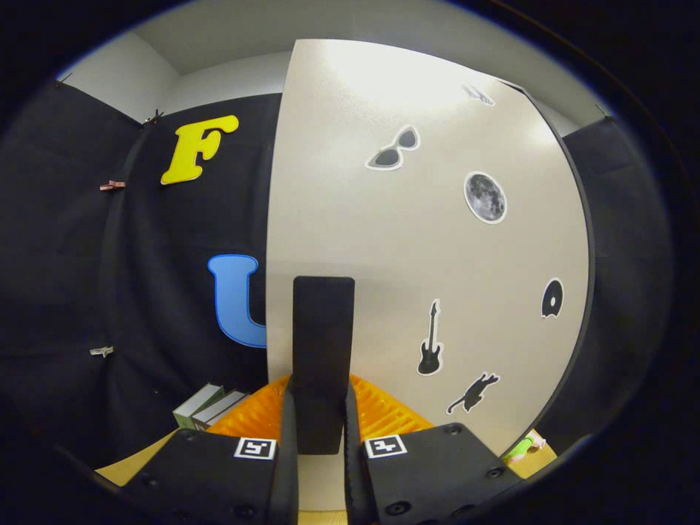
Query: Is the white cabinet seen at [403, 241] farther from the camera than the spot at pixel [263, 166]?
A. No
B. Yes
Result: A.
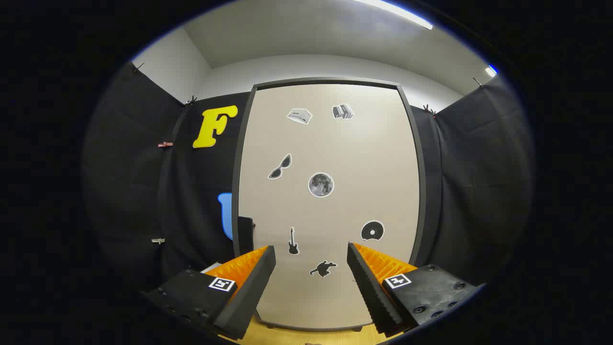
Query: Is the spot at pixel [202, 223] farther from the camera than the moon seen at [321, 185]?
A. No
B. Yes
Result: B.
